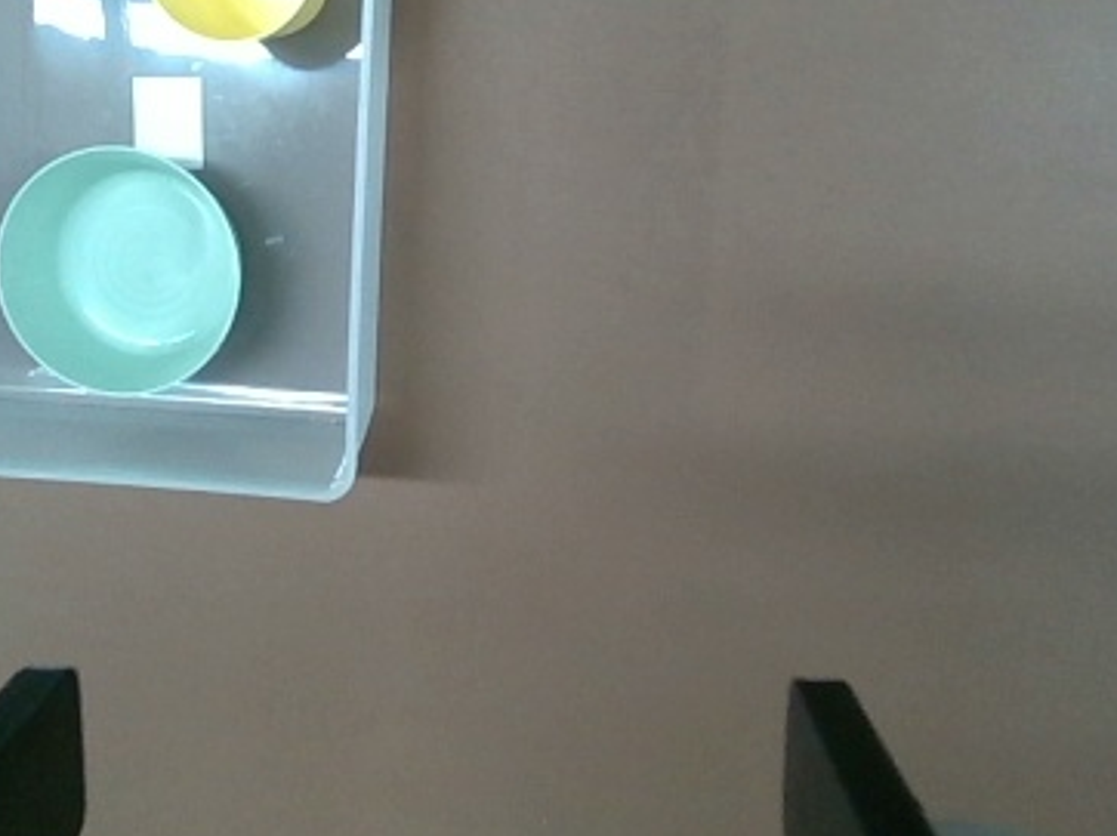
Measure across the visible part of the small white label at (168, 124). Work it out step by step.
Real span ≈ 3.9 cm
Edges: (168, 78), (168, 155)
Span in the image = 155 - 78 = 77 px
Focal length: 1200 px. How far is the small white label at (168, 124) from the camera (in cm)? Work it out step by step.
Distance from the camera = focal length × real span / span in the image = 1200 × 3.9 / 77 = 60.8 cm
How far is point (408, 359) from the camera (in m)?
0.612
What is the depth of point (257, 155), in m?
0.604
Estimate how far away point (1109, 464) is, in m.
0.598
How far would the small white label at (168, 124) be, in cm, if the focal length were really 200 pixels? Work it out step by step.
Distance from the camera = focal length × real span / span in the image = 200 × 3.9 / 77 = 10.1 cm
